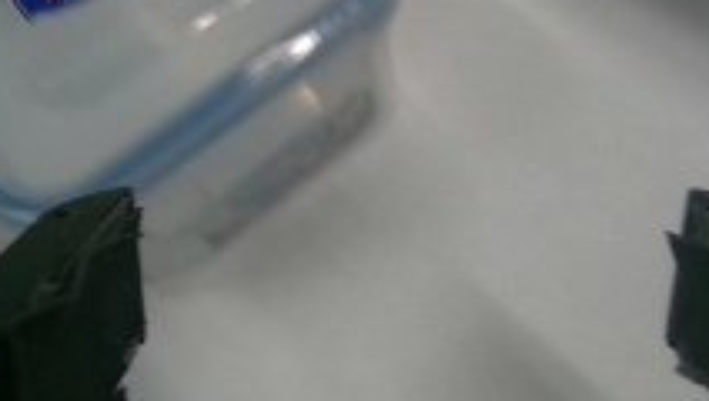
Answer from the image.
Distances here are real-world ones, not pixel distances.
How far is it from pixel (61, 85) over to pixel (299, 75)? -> Roughly 1.7 in
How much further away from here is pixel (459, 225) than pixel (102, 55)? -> Roughly 1.3 in
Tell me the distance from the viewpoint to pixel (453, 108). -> Roughly 6.9 in
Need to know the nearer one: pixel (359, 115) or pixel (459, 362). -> Pixel (459, 362)
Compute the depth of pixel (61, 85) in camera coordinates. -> Roughly 5.0 in
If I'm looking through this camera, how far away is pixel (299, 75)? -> Roughly 5.0 in
